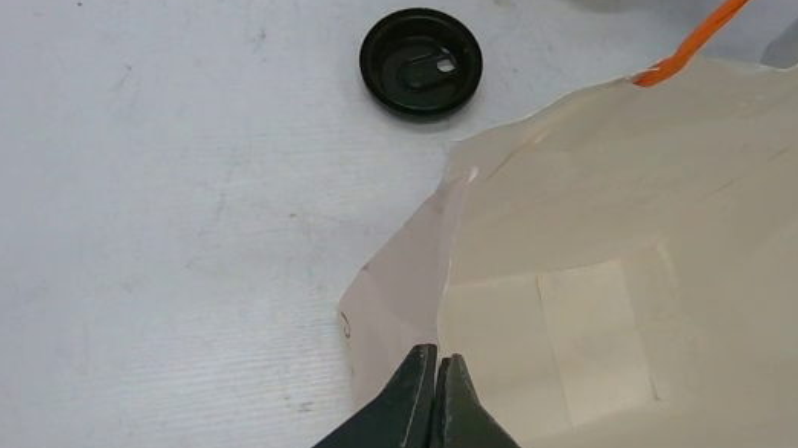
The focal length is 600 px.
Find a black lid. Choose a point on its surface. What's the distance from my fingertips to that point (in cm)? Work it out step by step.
Where the fingertips would meet: pixel (438, 363), depth ≈ 14.9 cm
Black lid: pixel (419, 54), depth ≈ 45.7 cm
Ahead = object depth − fingertip depth = 45.7 − 14.9 = 30.8 cm
Right of the fingertips ≈ -2.5 cm
Down from the fingertips ≈ -20.0 cm
Distance = √(ahead² + right² + down²) = √(30.8² + (-2.5)² + (-20.0)²) = 36.8 cm
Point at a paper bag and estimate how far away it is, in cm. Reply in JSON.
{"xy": [670, 340], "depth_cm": 39.2}
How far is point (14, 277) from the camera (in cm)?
37.0
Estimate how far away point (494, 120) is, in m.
0.46
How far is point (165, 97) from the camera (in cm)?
42.0
